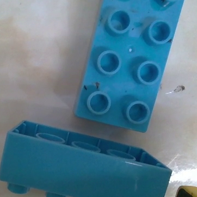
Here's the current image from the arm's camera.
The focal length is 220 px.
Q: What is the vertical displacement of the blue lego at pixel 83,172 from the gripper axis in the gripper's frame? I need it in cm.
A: up 1.9
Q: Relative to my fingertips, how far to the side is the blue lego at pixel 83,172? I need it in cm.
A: right 0.6
